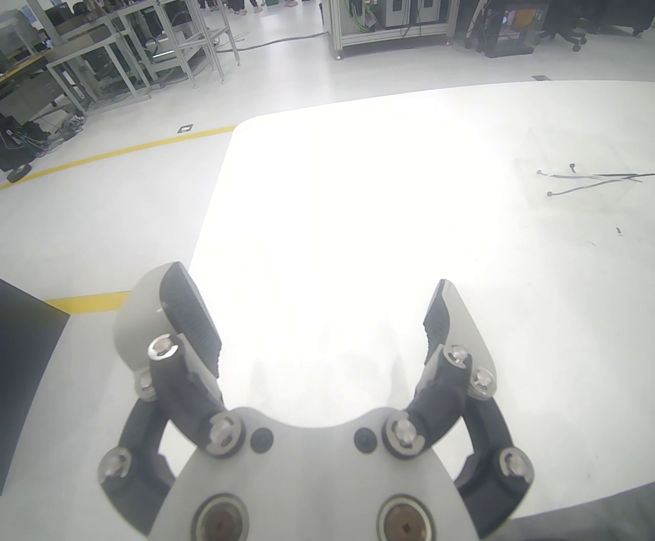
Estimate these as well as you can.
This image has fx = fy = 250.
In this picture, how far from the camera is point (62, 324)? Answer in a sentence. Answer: Looking through the camera, point (62, 324) is about 1.15 m away.
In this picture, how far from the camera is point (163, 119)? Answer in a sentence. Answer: Looking through the camera, point (163, 119) is about 2.28 m away.
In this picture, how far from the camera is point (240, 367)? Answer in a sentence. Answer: Looking through the camera, point (240, 367) is about 0.22 m away.
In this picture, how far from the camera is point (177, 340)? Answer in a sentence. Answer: Looking through the camera, point (177, 340) is about 0.07 m away.
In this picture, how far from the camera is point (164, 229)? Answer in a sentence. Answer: Looking through the camera, point (164, 229) is about 1.41 m away.
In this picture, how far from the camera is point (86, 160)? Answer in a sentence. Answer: Looking through the camera, point (86, 160) is about 2.09 m away.
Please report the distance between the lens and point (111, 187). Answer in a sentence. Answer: The depth of point (111, 187) is 1.76 m.
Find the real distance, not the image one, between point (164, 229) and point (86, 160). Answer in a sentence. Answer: Going straight from point (164, 229) to point (86, 160) covers 1.58 m.
